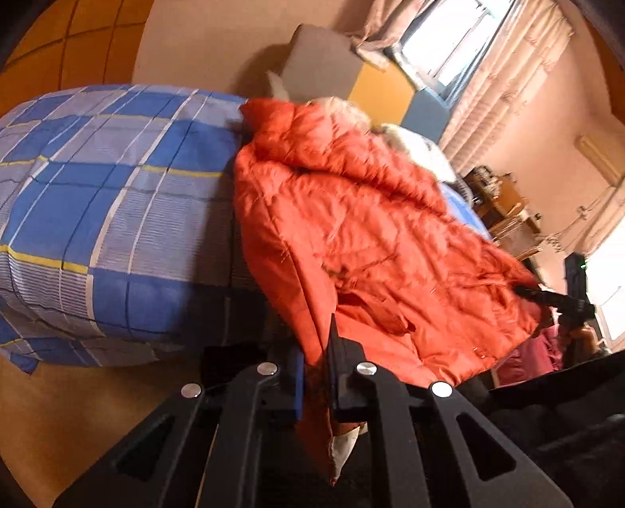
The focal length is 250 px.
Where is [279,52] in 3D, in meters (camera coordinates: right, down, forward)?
(-0.191, -1.176, 1.066)

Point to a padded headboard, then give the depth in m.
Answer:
(325, 63), 0.936 m

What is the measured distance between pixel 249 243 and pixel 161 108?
0.412m

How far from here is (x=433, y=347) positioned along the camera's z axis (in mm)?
183

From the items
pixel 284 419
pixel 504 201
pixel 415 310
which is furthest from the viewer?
pixel 504 201

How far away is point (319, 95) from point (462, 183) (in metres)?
0.979

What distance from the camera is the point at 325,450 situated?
0.271 ft

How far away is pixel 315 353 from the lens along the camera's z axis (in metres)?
0.094

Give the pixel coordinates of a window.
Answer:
[452,43]

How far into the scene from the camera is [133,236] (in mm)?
185

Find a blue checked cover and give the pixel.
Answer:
(94,194)

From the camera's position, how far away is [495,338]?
218 mm

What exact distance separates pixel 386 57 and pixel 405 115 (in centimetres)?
38.2

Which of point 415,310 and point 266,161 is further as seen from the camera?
point 266,161

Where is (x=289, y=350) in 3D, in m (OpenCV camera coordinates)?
(-0.009, 0.038, 0.092)

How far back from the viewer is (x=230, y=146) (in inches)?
13.36

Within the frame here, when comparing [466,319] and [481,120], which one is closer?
[466,319]

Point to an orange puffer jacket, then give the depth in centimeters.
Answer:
[372, 234], 26.0 centimeters

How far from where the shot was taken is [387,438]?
4.5cm

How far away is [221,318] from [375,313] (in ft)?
0.417

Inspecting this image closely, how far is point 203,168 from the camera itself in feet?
0.928
